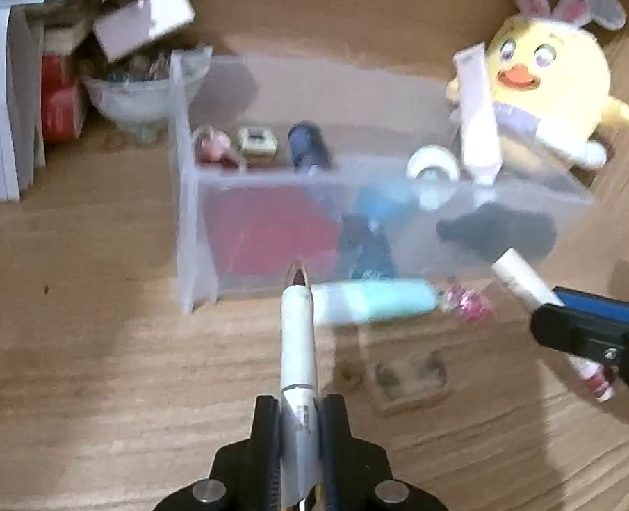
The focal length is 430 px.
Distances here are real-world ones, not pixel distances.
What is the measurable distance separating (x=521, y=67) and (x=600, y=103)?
87 mm

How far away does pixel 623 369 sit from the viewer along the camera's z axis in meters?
0.125

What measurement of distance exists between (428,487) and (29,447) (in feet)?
0.552

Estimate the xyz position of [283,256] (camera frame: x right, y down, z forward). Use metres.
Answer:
(-0.015, 0.001, 0.202)

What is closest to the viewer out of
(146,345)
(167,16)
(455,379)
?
(146,345)

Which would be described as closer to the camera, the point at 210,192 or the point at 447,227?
the point at 210,192

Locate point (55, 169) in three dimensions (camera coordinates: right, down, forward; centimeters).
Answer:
(-18.8, -6.8, 26.9)

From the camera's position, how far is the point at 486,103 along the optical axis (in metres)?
0.322

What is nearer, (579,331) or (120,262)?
(579,331)

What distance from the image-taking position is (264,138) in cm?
30.5

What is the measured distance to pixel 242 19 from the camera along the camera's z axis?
0.358 meters

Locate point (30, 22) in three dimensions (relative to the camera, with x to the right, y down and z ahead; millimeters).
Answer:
(-172, -151, 193)

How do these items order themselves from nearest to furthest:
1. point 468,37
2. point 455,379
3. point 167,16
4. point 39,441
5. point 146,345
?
point 39,441
point 146,345
point 455,379
point 167,16
point 468,37

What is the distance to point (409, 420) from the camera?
18.2 centimetres

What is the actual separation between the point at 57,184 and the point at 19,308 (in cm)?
11.2

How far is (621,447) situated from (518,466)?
0.288ft

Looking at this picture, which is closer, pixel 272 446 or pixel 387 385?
pixel 272 446

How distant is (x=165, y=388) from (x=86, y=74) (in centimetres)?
24.9

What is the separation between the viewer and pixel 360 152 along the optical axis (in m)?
0.363

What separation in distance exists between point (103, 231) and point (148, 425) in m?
0.129

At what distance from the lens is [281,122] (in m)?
0.320

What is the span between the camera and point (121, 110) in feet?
0.950

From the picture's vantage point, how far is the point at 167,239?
238 millimetres
